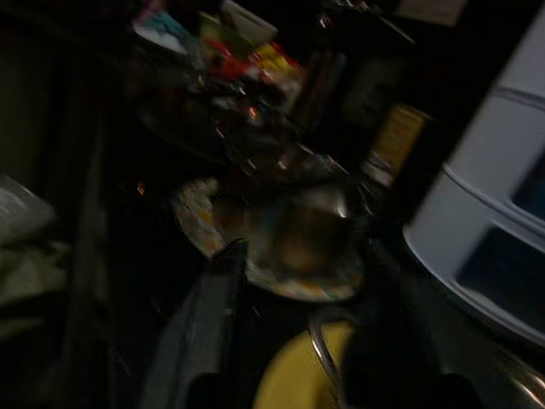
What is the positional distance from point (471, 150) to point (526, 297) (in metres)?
0.164

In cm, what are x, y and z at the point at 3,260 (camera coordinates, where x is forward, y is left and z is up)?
(79.2, 53.4, -11.1)

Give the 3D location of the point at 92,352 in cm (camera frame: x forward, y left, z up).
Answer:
(22.1, 9.9, -8.1)

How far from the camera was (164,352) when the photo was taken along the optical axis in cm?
7.1

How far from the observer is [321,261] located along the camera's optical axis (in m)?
0.347

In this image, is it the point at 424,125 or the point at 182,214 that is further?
the point at 424,125

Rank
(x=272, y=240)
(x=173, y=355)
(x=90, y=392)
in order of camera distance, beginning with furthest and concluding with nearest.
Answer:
(x=272, y=240)
(x=90, y=392)
(x=173, y=355)

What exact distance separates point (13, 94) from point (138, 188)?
73.5 cm

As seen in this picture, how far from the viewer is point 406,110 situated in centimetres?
70.4

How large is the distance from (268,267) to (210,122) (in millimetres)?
224

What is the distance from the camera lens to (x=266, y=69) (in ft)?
2.936

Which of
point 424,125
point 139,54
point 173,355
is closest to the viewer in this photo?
point 173,355

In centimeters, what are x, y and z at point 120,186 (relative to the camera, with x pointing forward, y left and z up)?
(37.4, 14.3, 1.7)

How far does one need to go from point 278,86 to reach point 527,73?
1.946ft

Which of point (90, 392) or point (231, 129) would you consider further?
point (231, 129)

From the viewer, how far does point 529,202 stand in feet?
1.237

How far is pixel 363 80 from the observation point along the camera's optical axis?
671 mm

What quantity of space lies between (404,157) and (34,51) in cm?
83.5

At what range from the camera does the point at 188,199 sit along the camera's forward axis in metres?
0.382

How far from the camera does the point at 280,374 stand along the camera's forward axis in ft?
0.742

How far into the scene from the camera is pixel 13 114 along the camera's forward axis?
0.921 metres

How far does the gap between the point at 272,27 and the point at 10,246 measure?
91.6 cm
